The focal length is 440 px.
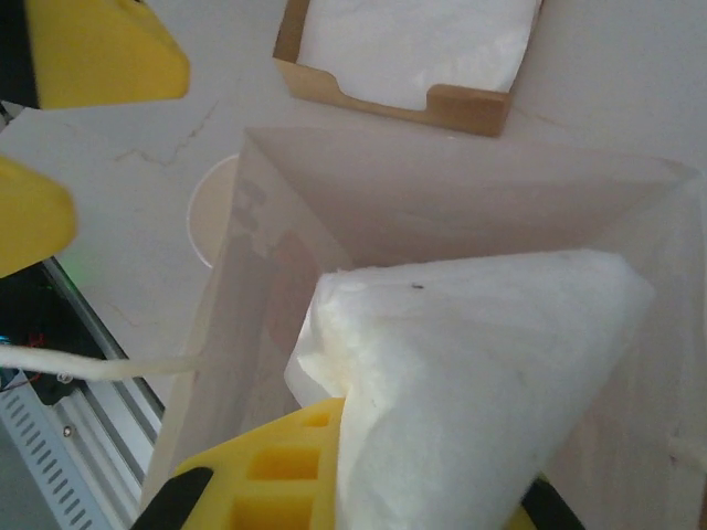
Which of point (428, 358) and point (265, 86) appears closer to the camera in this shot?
point (428, 358)

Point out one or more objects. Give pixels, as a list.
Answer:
- napkin [474, 366]

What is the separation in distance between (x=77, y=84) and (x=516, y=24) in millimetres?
355

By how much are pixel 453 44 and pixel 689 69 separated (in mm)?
196

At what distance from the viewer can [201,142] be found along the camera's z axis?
1.448 ft

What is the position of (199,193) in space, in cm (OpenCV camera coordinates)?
(-10.6, -5.0, 30.1)

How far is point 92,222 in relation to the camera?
1.468 ft

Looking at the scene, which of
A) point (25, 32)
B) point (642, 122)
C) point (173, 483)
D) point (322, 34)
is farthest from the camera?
point (322, 34)

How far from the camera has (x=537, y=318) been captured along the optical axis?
71 millimetres

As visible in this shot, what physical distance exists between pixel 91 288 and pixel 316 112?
28.5 centimetres

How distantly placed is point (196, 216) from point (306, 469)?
0.844 ft

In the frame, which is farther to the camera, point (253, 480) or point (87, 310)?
point (87, 310)

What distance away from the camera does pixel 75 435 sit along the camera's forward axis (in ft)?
1.31

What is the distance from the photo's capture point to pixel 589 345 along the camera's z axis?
0.07 meters

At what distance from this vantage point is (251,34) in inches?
18.05

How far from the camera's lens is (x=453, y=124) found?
0.38 m

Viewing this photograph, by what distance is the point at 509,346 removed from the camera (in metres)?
0.07

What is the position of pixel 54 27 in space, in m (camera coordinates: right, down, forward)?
(-0.104, -0.084, 0.151)
